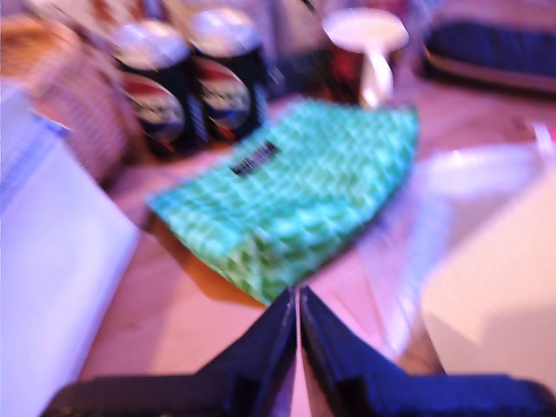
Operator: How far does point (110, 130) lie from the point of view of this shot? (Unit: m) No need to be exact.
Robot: 0.36 m
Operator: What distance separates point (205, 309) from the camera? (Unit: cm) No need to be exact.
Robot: 29 cm
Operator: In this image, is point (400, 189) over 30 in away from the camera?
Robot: no
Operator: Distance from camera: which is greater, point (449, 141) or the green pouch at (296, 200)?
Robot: point (449, 141)
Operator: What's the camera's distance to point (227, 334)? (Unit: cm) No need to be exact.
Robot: 27 cm
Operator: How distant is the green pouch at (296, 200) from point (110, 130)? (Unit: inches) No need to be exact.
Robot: 7 in
